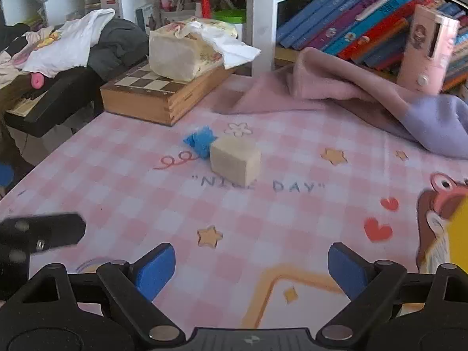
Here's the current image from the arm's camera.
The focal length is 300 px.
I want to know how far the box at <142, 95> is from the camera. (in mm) 408mm
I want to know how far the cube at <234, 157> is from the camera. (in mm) 320mm
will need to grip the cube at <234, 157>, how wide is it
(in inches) 2.3in
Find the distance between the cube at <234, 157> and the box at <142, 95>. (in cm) 19.7cm
